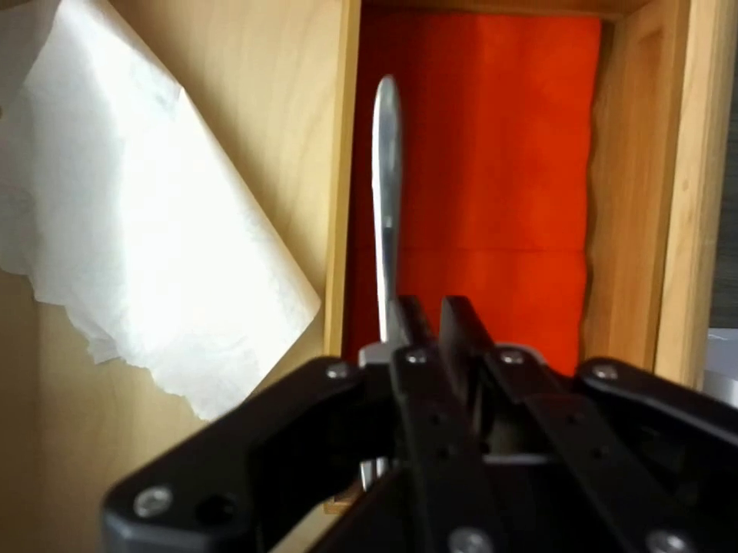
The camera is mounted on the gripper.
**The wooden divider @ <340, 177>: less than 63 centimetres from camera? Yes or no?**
yes

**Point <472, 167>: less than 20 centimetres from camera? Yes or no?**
no

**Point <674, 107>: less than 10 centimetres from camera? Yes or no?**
no

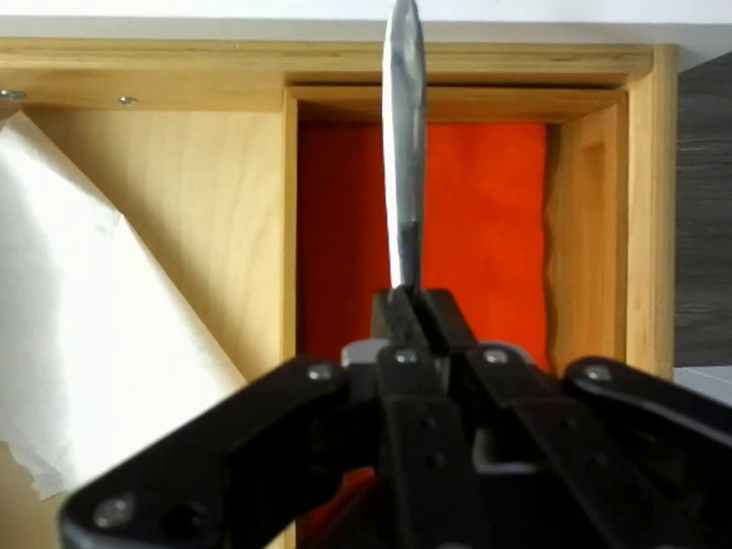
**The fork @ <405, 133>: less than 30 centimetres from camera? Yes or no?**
yes

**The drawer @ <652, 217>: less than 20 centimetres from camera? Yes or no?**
no

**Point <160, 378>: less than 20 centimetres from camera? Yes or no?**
no

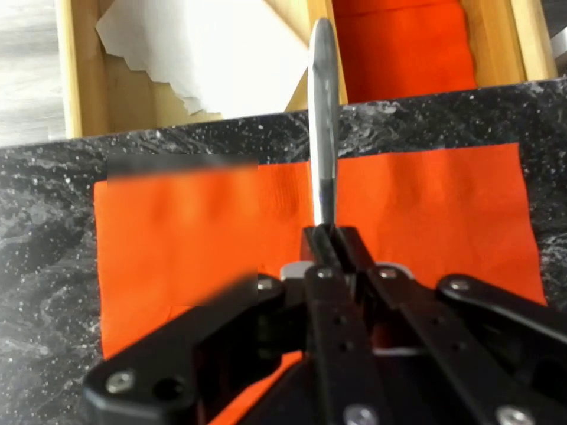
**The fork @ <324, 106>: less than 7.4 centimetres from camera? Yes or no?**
no

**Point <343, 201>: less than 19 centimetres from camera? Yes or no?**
no

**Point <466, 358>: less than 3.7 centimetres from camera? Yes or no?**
no

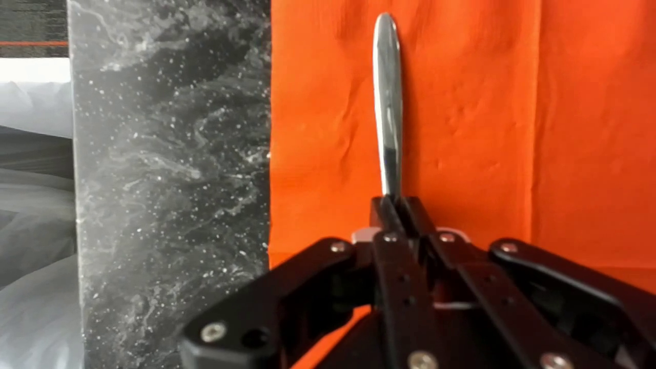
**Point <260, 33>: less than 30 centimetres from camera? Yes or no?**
yes

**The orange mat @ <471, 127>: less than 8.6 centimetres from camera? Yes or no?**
no

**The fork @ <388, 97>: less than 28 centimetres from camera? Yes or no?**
yes

